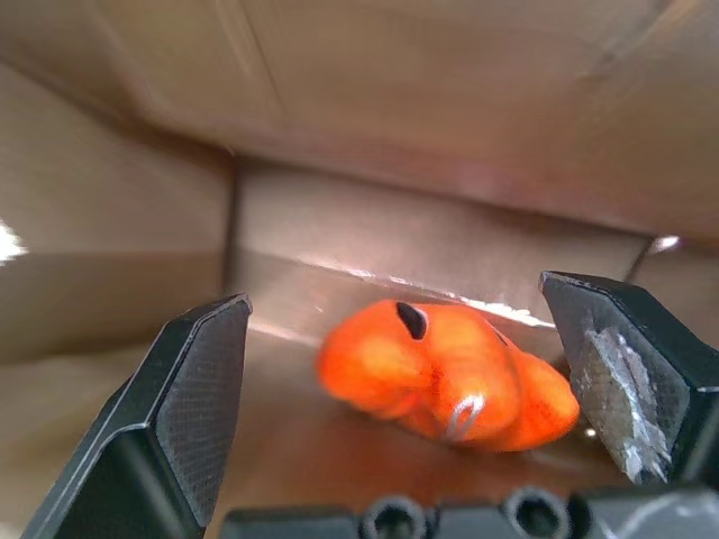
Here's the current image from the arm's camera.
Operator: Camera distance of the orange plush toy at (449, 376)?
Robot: 16.7 centimetres
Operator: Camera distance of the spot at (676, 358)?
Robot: 6.5 centimetres
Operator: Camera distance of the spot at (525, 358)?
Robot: 19.2 centimetres
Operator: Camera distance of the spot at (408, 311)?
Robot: 19.8 centimetres
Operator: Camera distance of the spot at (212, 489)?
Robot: 7.8 centimetres
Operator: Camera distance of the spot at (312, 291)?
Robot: 27.4 centimetres
